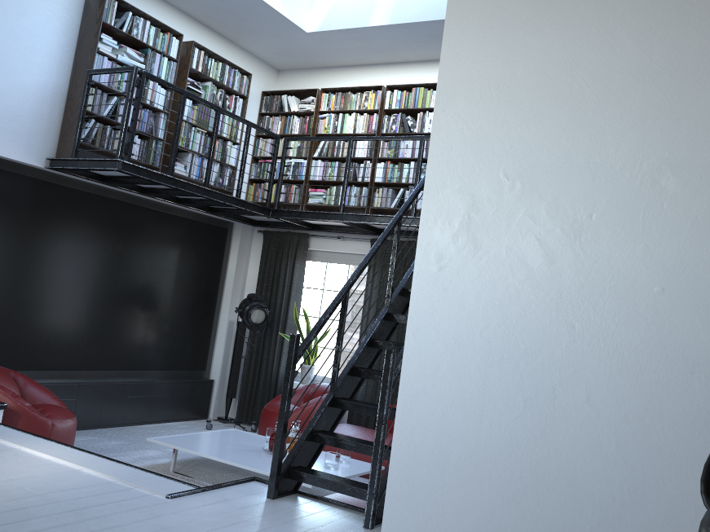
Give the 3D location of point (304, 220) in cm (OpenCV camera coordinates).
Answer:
(-60, -54, 850)

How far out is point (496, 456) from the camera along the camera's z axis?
274 cm

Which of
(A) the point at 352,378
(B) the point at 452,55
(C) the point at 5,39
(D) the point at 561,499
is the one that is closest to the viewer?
(D) the point at 561,499

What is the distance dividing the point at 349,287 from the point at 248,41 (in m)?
5.26

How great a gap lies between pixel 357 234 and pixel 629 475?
616cm

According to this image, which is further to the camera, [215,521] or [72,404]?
[72,404]

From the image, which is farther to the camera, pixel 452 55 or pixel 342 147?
pixel 342 147

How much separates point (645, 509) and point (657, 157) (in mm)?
1210

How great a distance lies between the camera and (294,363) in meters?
3.77

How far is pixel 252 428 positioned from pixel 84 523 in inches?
218

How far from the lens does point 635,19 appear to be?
2674 mm

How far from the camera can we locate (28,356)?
22.1ft

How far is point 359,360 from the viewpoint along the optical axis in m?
4.40

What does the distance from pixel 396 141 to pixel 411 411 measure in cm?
555

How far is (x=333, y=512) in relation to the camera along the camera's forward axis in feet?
12.0

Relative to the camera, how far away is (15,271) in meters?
6.52

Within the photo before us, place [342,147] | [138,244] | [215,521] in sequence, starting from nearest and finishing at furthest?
1. [215,521]
2. [138,244]
3. [342,147]

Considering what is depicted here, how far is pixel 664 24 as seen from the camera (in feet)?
8.60

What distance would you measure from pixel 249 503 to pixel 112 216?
15.1 ft

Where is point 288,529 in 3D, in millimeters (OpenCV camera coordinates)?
(-296, 1161, 3271)

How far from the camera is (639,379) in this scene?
8.30 ft

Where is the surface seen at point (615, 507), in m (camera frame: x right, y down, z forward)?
(0.89, 0.82, 2.52)

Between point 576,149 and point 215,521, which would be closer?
point 576,149
